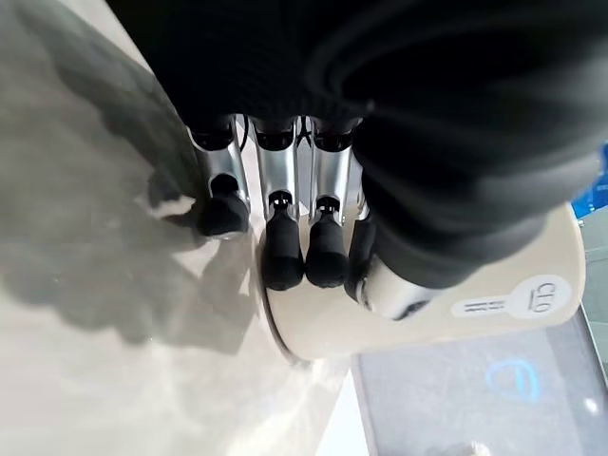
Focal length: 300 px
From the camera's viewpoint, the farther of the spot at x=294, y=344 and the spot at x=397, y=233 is the spot at x=294, y=344.
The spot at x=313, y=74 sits 6 cm from the camera.
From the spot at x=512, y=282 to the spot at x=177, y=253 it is 15 cm.
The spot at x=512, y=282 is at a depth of 14 cm.
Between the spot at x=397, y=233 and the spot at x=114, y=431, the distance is 8 cm.
